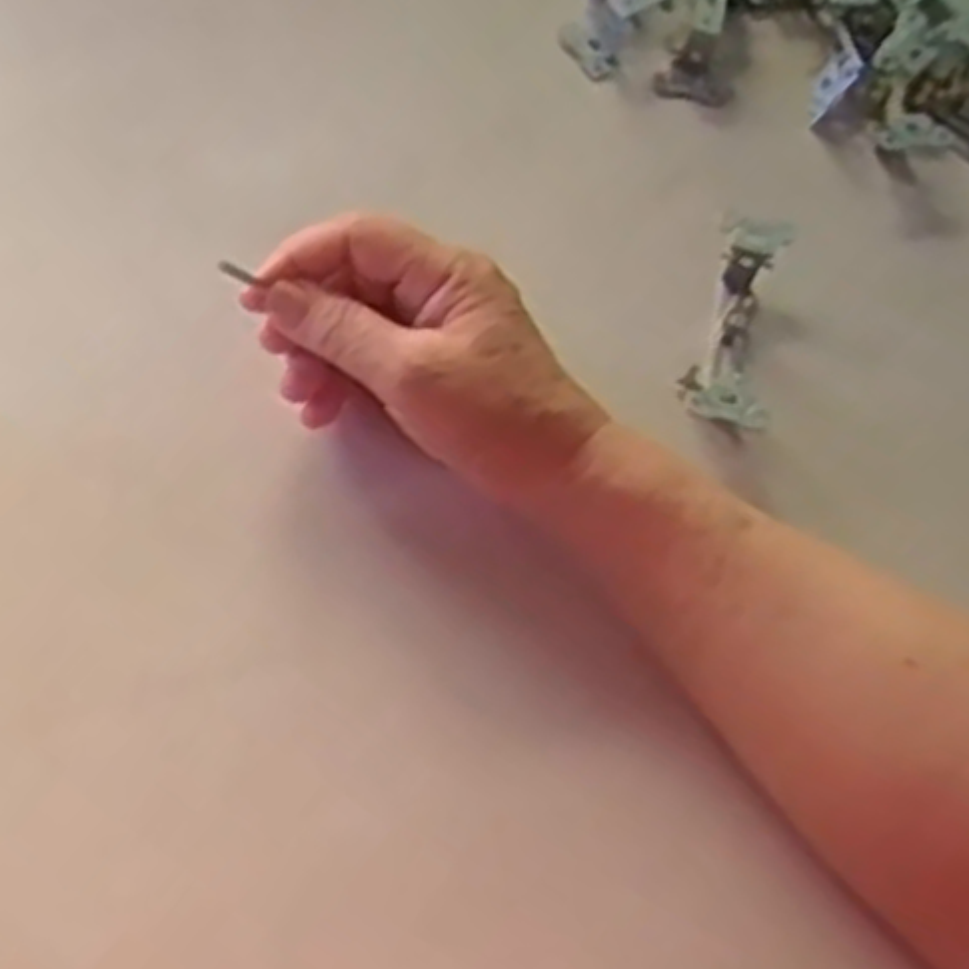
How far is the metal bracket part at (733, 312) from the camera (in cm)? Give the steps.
Opposite edges: (750, 219), (716, 424)
Physical size: about 8.6 cm
Apparent size = sqrt((750 - 716)^2 + (424 - 219)^2) = 208 px
Focal length: about 1410 px
Distance = focal length * physical size / apparent size = 1410 * 8.6 / 208 = 58.3 cm
